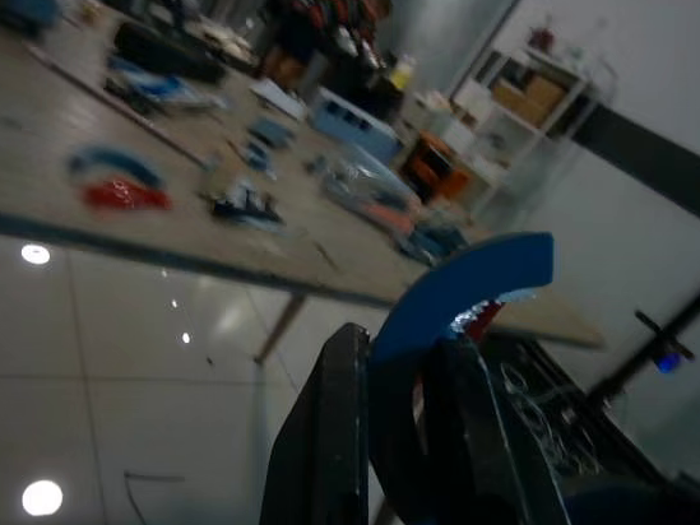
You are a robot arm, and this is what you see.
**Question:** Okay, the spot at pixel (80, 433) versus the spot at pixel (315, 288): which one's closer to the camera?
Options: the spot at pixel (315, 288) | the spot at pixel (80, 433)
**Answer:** the spot at pixel (315, 288)

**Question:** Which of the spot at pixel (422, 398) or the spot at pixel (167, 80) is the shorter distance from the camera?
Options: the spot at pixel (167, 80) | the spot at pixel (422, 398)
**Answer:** the spot at pixel (422, 398)

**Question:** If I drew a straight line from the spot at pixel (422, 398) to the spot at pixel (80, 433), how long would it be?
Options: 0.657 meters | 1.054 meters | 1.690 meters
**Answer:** 1.054 meters

